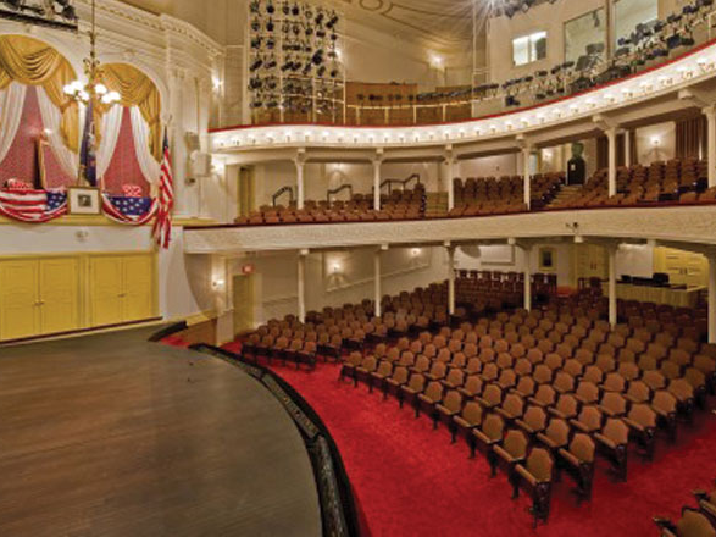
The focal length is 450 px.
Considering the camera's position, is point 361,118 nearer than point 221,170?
No

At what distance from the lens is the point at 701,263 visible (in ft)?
51.2

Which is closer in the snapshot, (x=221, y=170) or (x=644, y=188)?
(x=644, y=188)

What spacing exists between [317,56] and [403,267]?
9880mm

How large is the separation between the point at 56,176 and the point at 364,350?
9268 mm

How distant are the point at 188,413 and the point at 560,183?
16.1 m

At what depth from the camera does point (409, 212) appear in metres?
16.7

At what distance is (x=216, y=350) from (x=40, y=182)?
6.10 meters

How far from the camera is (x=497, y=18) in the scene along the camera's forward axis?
66.1 ft

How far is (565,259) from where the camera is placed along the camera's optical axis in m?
20.5

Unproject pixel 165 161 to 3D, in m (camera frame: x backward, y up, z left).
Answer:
(-13.47, 3.11, 5.57)

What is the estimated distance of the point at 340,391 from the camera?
10.7 meters

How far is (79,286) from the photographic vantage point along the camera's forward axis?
39.3 feet

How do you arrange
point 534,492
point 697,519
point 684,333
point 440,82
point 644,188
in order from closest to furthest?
1. point 697,519
2. point 534,492
3. point 684,333
4. point 644,188
5. point 440,82

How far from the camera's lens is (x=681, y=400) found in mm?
7114

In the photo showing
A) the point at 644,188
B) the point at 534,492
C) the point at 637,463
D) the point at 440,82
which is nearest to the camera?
the point at 534,492

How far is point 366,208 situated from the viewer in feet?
57.9

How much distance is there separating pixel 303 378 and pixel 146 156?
7.89 metres

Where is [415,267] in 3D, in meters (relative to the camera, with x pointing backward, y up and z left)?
(-22.31, 0.03, -2.89)

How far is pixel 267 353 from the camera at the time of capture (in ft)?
43.7

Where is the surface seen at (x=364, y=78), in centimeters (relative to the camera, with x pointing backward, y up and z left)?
(-2103, 884, -33)

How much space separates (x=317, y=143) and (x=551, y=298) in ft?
33.2

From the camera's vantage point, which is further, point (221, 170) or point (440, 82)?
point (440, 82)
